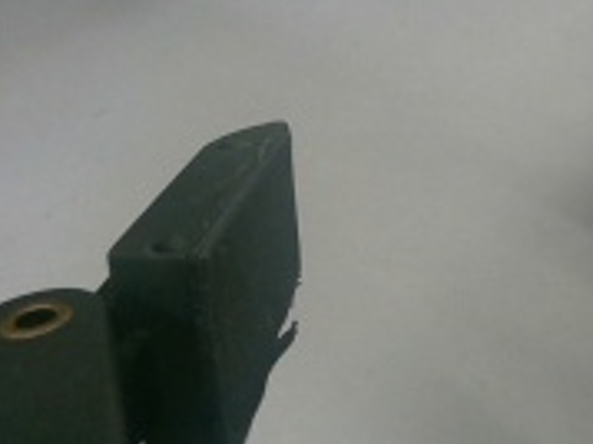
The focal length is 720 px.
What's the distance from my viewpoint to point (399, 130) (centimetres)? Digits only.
22.3
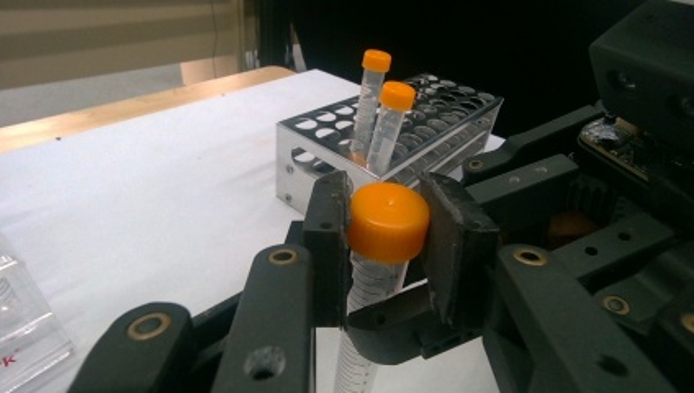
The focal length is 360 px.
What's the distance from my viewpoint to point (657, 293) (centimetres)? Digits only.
8.3
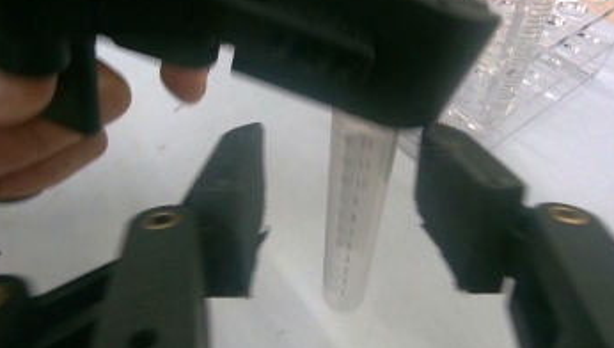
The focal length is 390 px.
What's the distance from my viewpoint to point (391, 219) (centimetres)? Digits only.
21.3
